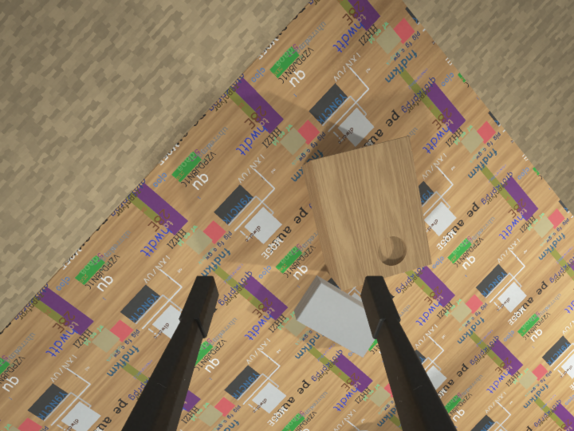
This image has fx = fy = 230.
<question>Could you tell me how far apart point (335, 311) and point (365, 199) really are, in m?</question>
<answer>0.147 meters.</answer>
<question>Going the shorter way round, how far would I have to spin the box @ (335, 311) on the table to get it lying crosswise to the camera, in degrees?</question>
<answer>33 deg.</answer>
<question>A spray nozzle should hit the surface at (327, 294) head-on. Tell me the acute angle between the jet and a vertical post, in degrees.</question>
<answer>0 deg.</answer>
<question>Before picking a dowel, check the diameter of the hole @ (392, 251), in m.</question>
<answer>0.033 meters.</answer>
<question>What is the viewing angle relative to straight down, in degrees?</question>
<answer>8 deg.</answer>
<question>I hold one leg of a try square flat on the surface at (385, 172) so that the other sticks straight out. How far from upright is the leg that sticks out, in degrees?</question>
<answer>0 deg.</answer>
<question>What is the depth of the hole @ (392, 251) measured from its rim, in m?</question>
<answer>0.005 meters.</answer>
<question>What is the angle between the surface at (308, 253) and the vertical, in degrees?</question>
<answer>90 deg.</answer>
